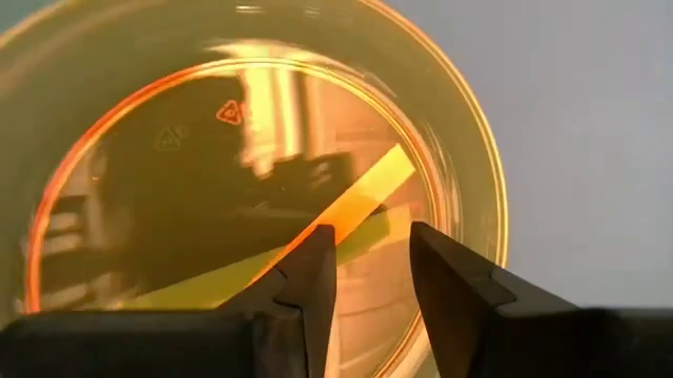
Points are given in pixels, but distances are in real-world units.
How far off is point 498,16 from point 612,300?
157 mm

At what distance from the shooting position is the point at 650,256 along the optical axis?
0.610ft

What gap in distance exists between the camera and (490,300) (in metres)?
0.06

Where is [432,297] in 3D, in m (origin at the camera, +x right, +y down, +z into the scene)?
(0.025, 0.027, 0.088)

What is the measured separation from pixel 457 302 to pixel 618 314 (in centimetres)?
3.8

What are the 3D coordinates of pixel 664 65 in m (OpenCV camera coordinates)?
(0.164, -0.062, 0.168)

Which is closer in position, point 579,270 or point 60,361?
point 60,361

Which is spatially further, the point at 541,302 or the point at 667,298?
the point at 667,298

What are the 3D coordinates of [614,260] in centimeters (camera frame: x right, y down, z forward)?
(14.3, 3.6, 17.3)

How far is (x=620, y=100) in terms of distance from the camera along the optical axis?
0.16 m

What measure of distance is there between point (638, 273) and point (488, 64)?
0.502ft

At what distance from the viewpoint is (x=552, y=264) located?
15.3 centimetres

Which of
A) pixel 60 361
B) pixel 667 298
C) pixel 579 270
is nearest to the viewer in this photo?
pixel 60 361

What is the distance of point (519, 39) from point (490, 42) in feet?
0.05

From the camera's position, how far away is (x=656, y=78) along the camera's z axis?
0.17 metres

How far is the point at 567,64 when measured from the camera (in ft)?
0.46

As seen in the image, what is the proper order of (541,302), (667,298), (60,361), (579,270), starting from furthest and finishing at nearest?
1. (667,298)
2. (579,270)
3. (541,302)
4. (60,361)

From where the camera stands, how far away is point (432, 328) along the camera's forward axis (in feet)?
0.29

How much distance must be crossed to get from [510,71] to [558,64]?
0.03 m

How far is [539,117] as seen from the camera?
0.453 feet

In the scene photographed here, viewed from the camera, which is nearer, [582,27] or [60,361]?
[60,361]

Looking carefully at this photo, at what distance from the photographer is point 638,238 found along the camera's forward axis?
179mm
